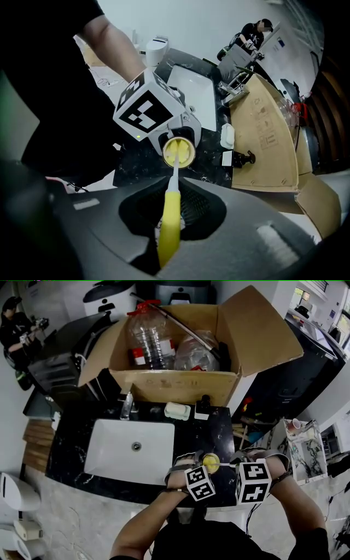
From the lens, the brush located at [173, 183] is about 9.6 cm away.
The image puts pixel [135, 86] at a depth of 8.6 cm.
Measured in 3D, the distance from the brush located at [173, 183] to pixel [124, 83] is 172.4 cm.
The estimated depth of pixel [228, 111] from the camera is 44.2 cm.
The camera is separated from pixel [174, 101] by 9.6 cm.
